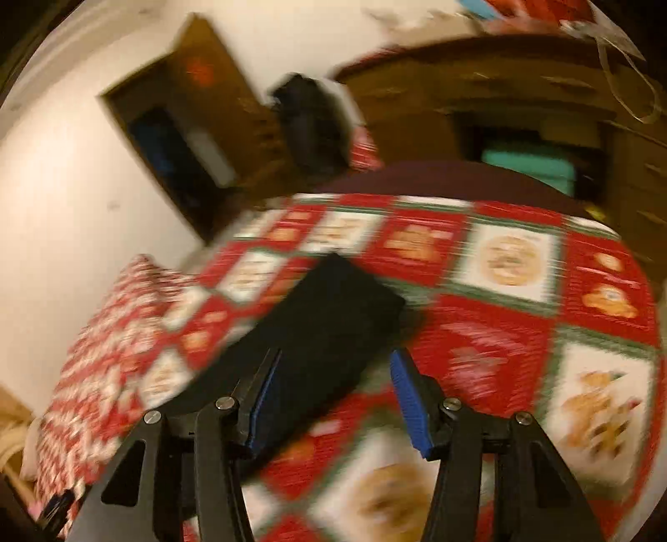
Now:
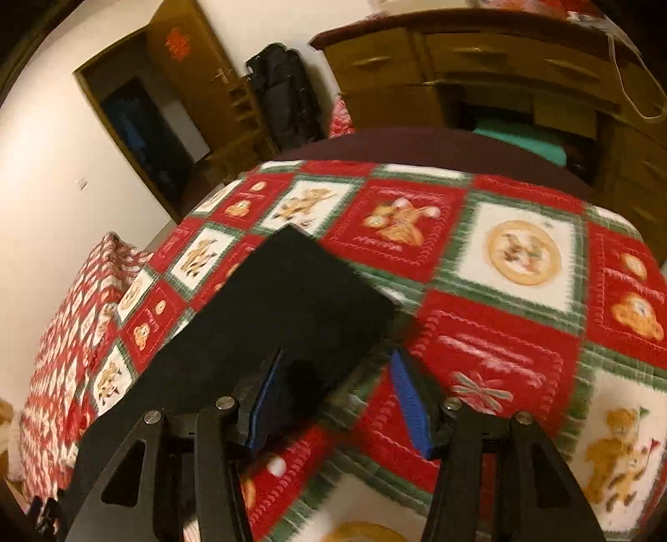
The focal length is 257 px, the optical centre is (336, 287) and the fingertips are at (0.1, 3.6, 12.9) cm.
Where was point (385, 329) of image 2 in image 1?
[399, 323]
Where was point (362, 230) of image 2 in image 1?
[385, 250]
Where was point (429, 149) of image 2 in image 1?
[438, 181]
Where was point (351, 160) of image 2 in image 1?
[373, 193]
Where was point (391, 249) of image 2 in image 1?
[407, 264]
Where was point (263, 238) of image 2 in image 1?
[304, 259]
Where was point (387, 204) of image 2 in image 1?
[404, 229]
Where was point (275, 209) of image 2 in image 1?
[311, 235]
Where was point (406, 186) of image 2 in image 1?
[419, 214]
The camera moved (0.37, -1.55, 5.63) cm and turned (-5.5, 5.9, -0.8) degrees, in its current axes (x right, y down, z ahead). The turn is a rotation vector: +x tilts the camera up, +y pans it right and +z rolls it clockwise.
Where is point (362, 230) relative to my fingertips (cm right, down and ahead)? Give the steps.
In image 1: (385, 250)
Lens distortion: small
With the camera's turn undone = (385, 250) rotated by (5.5, -5.9, 0.8) degrees = (359, 226)
Disparity in y = 226 - 230 = -4 px, too small to triangulate
Depth by eye ~ 20.2 cm
Right of the camera = (x - centre x) * depth / focal length = (362 - 336) * 20.2 / 257 = 2.0 cm
Down from the camera = (y - centre y) * depth / focal length = (230 - 287) * 20.2 / 257 = -4.5 cm
From the fingertips = (right, down, depth) - fingertips = (2.0, -4.5, 20.2) - (0.1, 3.6, 12.9) = (1.9, -8.1, 7.3) cm
Between the fingers? no
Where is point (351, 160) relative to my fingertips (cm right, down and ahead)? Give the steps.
In image 1: (373, 193)
Lens distortion: small
With the camera's turn undone = (373, 193) rotated by (5.5, -5.9, 0.8) degrees = (349, 165)
Disparity in y = 165 - 160 = 5 px, too small to triangulate
Depth by eye ~ 27.9 cm
Right of the camera ~ 1.8 cm
Down from the camera ~ -15.0 cm
From the fingertips = (right, down, depth) - fingertips = (1.8, -15.0, 27.9) - (0.1, 3.6, 12.9) = (1.7, -18.6, 15.0) cm
Between the fingers? no
